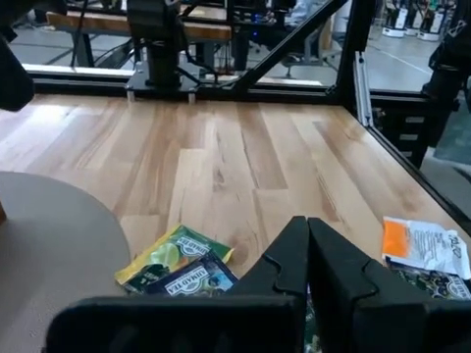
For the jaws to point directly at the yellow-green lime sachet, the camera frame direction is down.
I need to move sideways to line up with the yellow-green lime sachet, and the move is 9.7 cm left.
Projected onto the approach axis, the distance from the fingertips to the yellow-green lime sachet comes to 14.3 cm.
